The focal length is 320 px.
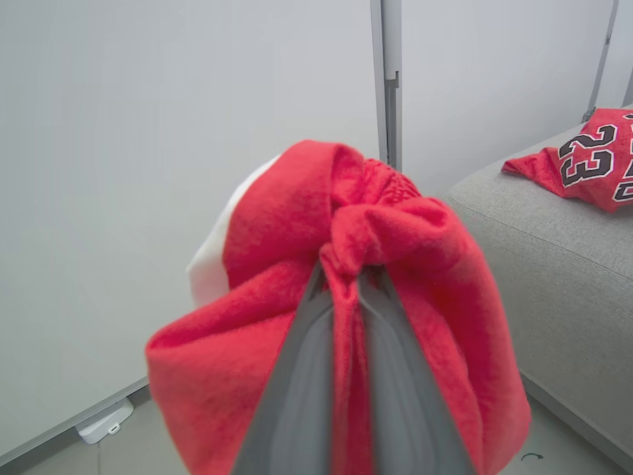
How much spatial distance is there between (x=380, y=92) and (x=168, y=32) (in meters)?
0.406

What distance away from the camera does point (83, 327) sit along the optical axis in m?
0.572

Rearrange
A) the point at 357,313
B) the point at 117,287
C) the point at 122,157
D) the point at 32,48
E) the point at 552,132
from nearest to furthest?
the point at 357,313
the point at 32,48
the point at 122,157
the point at 117,287
the point at 552,132

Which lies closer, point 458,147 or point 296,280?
point 296,280

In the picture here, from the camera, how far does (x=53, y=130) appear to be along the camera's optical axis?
17.54 inches

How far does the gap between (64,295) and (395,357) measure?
62.4 cm

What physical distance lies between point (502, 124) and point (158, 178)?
92.8 centimetres

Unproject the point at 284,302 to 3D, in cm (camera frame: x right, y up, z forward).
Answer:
(-0.9, -1.9, 9.5)

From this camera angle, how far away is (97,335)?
1.930 ft

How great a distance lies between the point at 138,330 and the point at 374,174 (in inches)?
25.42

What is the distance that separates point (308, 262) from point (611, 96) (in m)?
1.536

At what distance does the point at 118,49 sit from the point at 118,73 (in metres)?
0.031

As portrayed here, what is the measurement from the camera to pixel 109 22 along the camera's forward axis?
0.425 m

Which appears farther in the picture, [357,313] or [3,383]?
[3,383]

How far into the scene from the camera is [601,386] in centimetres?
34.7

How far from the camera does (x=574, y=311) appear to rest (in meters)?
0.354

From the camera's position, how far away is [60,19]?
40.1cm

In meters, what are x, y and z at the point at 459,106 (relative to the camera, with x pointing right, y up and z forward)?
(0.374, 0.344, 0.794)

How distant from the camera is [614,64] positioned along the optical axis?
98.0 cm

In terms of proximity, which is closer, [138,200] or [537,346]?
[537,346]

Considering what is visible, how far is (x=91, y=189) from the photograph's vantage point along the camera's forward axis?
1.626 ft

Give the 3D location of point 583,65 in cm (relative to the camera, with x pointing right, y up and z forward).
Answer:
(92.7, 60.1, 97.3)

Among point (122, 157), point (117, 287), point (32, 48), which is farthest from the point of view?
point (117, 287)
